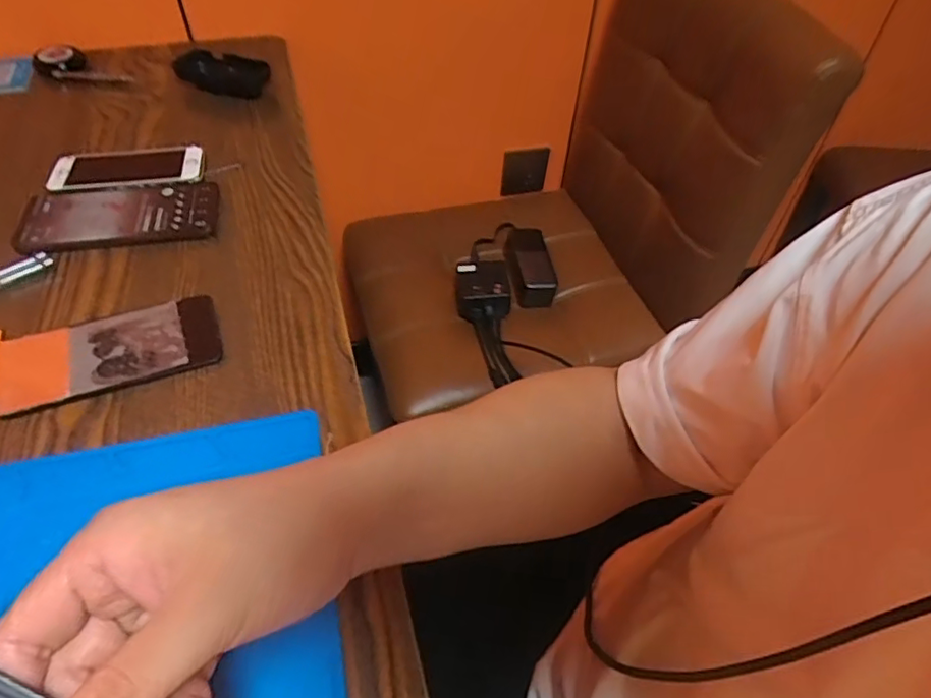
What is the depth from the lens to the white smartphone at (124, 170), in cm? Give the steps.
Edge pixels: (48, 175), (203, 162)
True size across the view ~ 15.2 cm
Size in pixels = sqrt((203 - 48)**2 + (175 - 162)**2) = 156 px
Focal length ~ 610 px
Depth = focal length * true size / size in pixels = 610 * 15.2 / 156 = 59.4 cm
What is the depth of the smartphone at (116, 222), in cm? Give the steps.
Edge pixels: (16, 228), (219, 211)
True size across the view ~ 18.4 cm
Size in pixels = sqrt((219 - 16)**2 + (228 - 211)**2) = 204 px
Depth = focal length * true size / size in pixels = 610 * 18.4 / 204 = 55.0 cm
